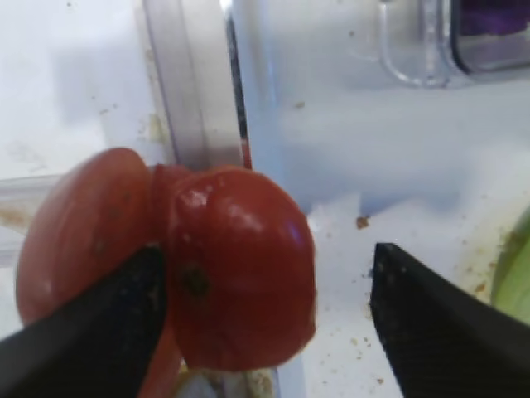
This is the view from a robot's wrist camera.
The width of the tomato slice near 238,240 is 42 mm.
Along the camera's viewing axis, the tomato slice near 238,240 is 109 mm out.
